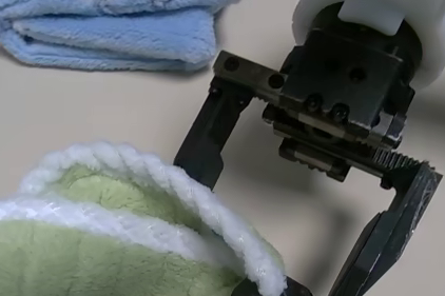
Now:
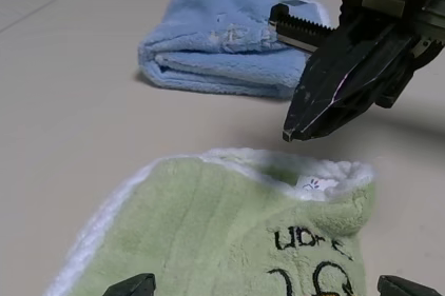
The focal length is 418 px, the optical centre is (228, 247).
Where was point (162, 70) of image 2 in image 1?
[27, 42]
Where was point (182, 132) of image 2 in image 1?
[61, 142]
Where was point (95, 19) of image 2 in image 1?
out of view
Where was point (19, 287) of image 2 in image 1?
out of view
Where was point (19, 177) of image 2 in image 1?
out of view
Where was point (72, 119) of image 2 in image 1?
out of view
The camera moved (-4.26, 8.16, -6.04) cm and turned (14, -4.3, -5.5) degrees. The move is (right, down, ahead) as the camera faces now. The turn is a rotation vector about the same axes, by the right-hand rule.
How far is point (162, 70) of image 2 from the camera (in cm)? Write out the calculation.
In image 1: (27, 42)
Lens distortion: small
With the camera's turn undone = (27, 42) rotated by (-14, 4.3, 5.5) degrees = (93, 147)
Parallax in y = 147 − 70 = 77 px
Pixels from centre = 147 − 247 = -100 px
Depth = (focal length × move down − pixels from centre × move ahead) ÷ parallax = (418 × 8.16 − (-100) × (-6.04)) ÷ 77 = (3410.88 − 604) ÷ 77 = 2806.88 ÷ 77 = 36.5 cm
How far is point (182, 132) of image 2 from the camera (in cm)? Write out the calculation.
In image 1: (61, 142)
Lens distortion: small
With the camera's turn undone = (61, 142) rotated by (-14, 4.3, 5.5) degrees = (107, 234)
Parallax in y = 234 − 132 = 102 px
Pixels from centre = 234 − 247 = -13 px
Depth = (focal length × move down − pixels from centre × move ahead) ÷ parallax = (418 × 8.16 − (-13) × (-6.04)) ÷ 102 = (3410.88 − 78.52) ÷ 102 = 3332.36 ÷ 102 = 32.7 cm
